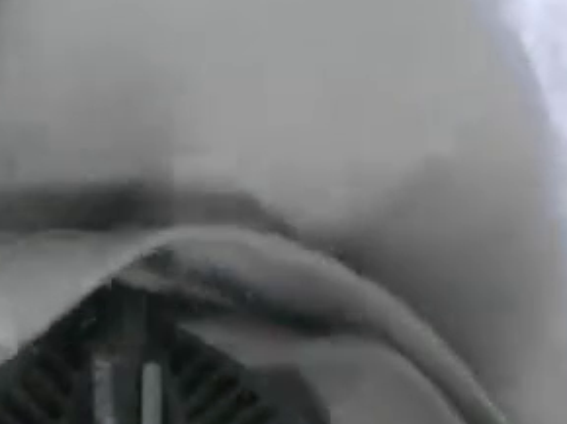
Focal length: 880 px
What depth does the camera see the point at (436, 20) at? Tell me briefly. Somewhere near 12.0 cm.
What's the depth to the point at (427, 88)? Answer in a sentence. It's roughly 12.3 cm from the lens.
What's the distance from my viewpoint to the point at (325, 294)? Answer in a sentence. Its depth is about 13.2 cm.
